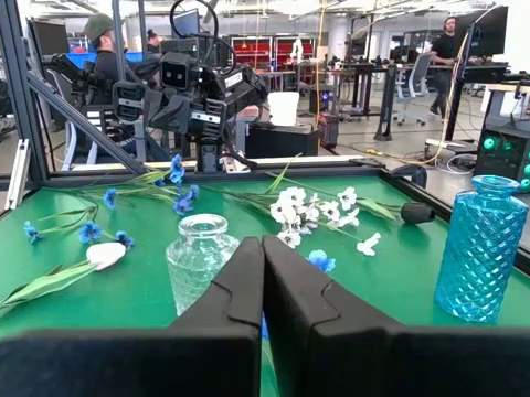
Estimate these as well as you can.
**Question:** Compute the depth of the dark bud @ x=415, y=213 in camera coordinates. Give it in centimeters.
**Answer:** 52.1 centimeters.

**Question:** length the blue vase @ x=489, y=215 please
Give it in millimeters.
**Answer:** 135 millimeters.

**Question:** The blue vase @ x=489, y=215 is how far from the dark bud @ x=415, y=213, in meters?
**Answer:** 0.228 meters.

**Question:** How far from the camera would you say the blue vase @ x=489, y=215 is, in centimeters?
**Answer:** 30.1 centimeters.

